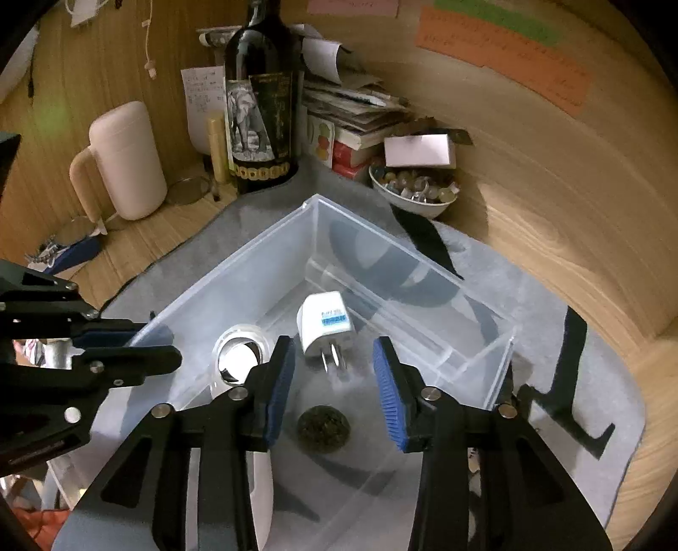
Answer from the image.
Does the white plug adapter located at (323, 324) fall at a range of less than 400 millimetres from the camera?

yes

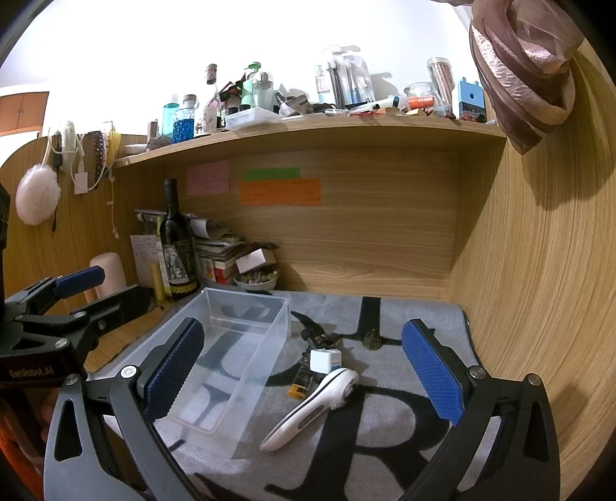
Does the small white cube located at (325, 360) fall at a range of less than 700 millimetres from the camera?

yes

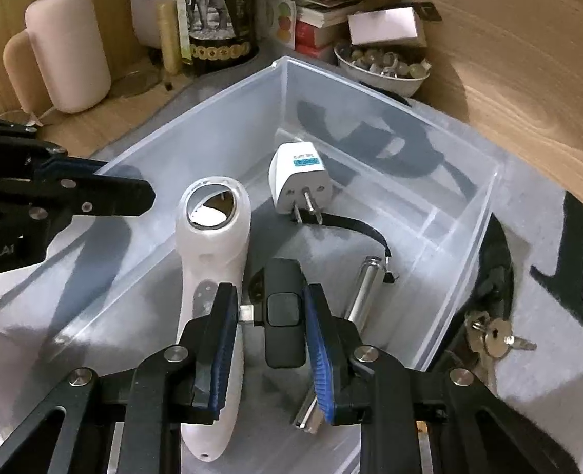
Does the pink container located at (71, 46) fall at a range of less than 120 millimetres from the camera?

no

